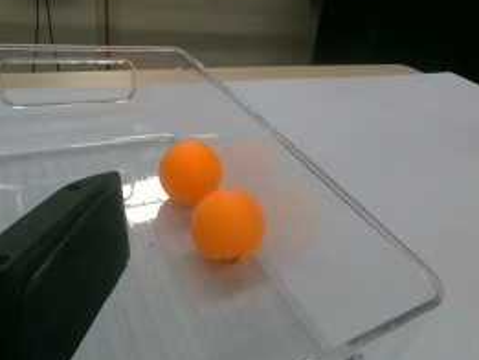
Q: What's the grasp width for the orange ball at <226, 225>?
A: 1.5 in
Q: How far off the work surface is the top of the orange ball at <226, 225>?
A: 1.8 in
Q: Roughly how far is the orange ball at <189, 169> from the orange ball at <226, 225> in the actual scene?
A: 1.9 in
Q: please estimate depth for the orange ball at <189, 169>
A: 9.3 in
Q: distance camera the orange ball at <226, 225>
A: 8.1 in
